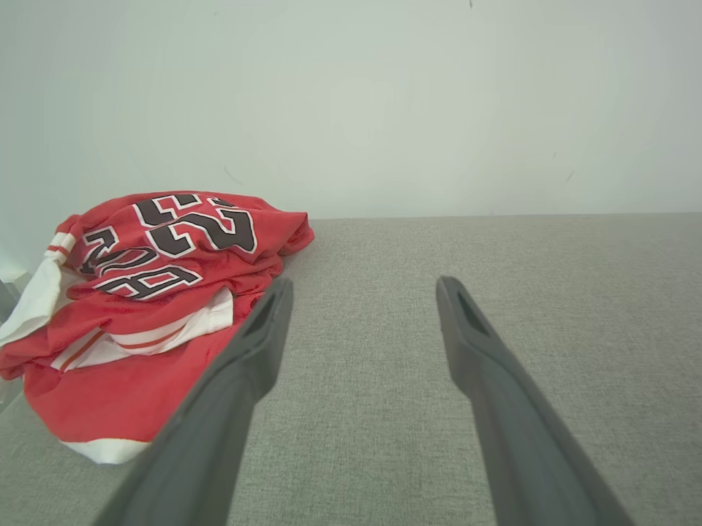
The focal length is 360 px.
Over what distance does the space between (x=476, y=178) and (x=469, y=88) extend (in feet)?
0.47

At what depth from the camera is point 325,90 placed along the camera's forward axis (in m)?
0.56

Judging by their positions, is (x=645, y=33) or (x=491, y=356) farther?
(x=645, y=33)

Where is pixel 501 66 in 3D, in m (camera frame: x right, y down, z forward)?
(0.221, -0.291, 0.518)

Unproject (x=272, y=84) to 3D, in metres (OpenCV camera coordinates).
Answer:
(-0.125, -0.283, 0.566)

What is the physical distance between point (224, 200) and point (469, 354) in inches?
12.82

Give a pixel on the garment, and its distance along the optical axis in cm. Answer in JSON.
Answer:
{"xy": [141, 307], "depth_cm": 26.2}

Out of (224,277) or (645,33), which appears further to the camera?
(645,33)

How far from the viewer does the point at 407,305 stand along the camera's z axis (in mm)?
303

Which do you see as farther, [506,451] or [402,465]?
[402,465]

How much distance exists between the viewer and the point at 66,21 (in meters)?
0.55

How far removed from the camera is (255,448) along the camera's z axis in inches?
8.43

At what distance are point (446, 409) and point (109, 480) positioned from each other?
0.708 feet

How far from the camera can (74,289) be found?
0.845ft

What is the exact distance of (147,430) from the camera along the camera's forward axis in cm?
20.3

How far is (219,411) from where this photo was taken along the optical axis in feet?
0.22

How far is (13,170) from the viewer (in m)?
0.69

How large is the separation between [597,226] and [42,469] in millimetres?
566
